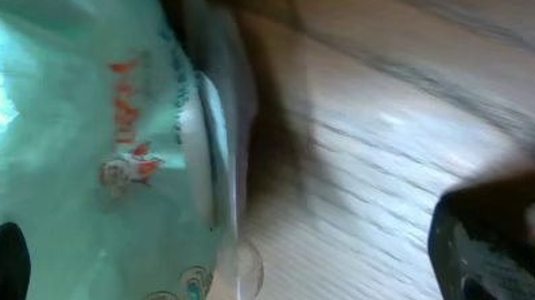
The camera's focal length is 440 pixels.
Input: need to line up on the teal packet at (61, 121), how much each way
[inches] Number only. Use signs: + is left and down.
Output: [+1.4, -1.0]
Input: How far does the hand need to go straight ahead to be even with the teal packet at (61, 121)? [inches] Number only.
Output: 0.5
